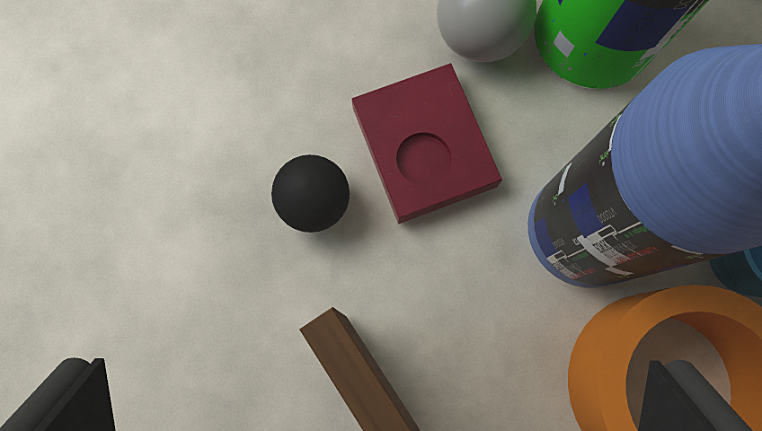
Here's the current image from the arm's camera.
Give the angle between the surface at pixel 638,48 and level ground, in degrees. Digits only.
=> 90
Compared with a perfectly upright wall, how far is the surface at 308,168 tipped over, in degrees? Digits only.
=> 64
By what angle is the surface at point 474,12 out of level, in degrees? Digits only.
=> 37
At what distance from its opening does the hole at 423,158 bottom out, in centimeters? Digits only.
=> 0.5
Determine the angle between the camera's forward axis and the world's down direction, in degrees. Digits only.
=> 12
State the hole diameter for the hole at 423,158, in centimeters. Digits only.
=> 3.1
